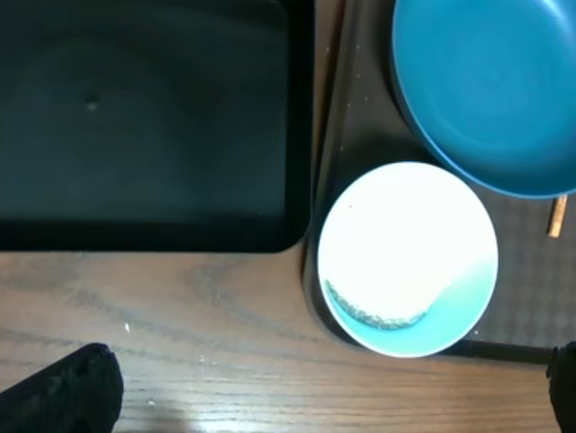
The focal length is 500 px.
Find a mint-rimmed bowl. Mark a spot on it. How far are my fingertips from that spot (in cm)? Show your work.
Where the fingertips would meet: at (328, 369), depth ~ 9.5 cm
Mint-rimmed bowl: at (409, 258), depth ~ 34.2 cm
Ahead = object depth - fingertip depth = 34.2 - 9.5 = 24.7 cm
Right of the fingertips ~ 5.3 cm
Down from the fingertips ~ 1.0 cm
Total distance = sqrt(ahead**2 + right**2 + down**2) = sqrt(24.7**2 + 5.3**2 + 1.0**2) = 25.3 cm
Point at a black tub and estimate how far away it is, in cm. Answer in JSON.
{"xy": [72, 102], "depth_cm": 30.5}
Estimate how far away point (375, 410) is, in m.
0.340
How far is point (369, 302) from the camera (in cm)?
33.4
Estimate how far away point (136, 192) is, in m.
0.311
